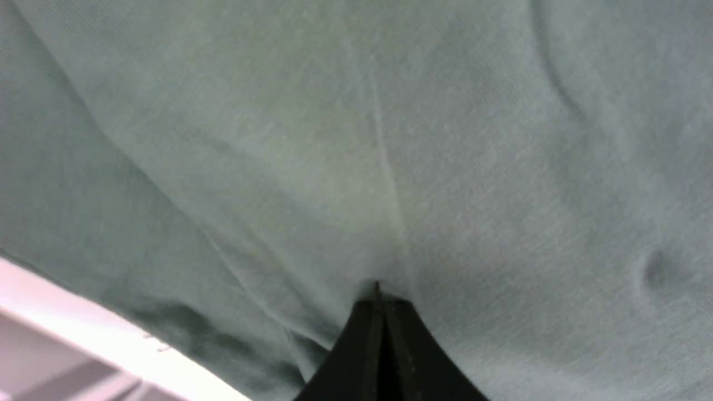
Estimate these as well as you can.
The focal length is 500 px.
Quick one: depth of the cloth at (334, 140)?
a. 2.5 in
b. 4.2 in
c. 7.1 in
b
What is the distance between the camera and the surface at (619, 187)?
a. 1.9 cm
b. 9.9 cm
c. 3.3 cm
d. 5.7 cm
b
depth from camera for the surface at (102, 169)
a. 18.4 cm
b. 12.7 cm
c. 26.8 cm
b
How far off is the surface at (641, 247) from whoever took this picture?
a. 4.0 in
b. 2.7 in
a
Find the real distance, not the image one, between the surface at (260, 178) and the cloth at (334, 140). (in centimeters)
1.9 cm
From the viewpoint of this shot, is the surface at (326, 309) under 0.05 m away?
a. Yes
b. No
b
